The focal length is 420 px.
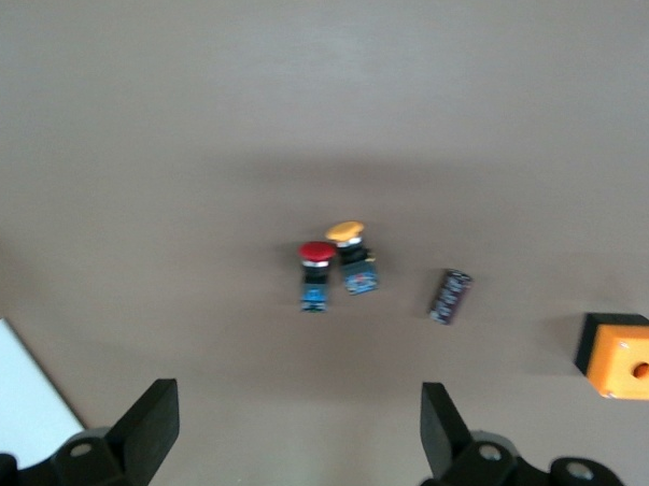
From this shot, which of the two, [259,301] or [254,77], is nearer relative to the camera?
[254,77]

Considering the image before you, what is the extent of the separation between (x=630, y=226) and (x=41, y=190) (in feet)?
2.25

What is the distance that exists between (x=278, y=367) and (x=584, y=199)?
16.72 inches

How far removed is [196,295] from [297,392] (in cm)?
19.0

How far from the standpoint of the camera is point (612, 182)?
45.6 cm

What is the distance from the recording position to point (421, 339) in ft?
1.74

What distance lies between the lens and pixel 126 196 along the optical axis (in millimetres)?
487

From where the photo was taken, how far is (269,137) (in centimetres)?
45.8

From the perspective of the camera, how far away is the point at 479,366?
53.8cm

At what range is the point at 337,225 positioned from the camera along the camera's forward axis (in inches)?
18.83

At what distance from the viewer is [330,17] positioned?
41.8cm

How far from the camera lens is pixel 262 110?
1.474ft

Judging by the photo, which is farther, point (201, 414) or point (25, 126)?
point (201, 414)

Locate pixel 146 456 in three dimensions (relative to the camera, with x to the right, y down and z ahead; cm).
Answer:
(-5.6, 6.7, 13.1)

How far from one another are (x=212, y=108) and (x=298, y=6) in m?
0.14

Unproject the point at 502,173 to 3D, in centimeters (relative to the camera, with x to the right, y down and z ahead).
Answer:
(19.8, -7.7, 45.8)

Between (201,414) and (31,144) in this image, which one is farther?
(201,414)

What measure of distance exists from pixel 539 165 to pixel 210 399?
511 mm

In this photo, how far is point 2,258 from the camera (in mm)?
520

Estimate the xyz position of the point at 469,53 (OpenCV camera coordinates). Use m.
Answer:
(0.149, -0.195, 0.422)

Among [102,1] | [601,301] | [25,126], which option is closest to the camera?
[102,1]

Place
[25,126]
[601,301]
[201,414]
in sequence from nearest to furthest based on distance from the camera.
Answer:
[25,126]
[601,301]
[201,414]

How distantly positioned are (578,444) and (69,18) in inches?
32.14
